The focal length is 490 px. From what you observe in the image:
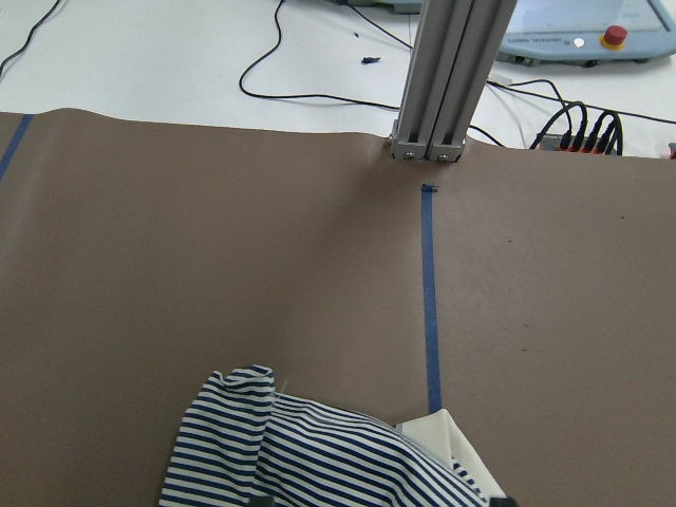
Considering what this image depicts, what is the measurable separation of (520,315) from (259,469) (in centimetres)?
23.6

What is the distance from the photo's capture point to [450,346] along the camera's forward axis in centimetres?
38.6

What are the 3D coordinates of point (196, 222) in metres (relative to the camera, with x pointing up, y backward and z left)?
(0.026, -0.435, 0.127)

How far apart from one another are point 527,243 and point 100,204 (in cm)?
38.5

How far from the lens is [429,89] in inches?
15.98

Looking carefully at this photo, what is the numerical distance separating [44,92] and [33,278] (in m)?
0.372

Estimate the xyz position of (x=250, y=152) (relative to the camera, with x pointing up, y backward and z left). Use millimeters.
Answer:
(97, -478, 87)

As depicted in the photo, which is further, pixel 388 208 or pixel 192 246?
pixel 388 208

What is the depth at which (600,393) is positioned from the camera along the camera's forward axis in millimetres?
374

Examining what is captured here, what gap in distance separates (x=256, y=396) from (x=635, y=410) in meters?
0.284

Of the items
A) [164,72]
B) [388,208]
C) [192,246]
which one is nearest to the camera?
[192,246]

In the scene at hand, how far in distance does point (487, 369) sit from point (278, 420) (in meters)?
0.165

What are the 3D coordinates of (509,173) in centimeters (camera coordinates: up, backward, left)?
(7.7, -47.8, -16.7)

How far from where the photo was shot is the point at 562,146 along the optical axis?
23.49 inches

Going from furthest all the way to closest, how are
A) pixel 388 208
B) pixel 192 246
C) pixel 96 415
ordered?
pixel 388 208
pixel 192 246
pixel 96 415

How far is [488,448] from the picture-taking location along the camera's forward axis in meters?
0.350

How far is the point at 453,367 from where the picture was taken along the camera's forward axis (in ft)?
1.240

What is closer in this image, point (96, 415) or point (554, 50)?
point (96, 415)

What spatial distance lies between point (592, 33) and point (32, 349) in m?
0.800

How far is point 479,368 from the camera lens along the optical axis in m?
0.379

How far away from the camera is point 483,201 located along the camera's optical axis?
18.09 inches

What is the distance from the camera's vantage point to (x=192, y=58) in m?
0.699

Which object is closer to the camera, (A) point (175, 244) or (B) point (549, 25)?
(A) point (175, 244)
